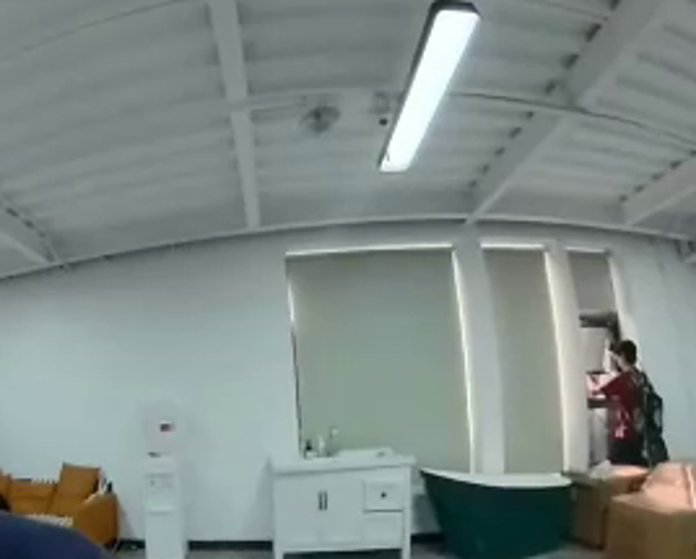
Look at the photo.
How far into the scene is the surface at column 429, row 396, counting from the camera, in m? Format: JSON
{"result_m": 3.33}
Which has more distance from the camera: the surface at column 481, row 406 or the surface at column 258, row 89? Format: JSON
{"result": "surface at column 481, row 406"}
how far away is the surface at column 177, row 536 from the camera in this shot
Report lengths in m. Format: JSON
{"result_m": 2.24}
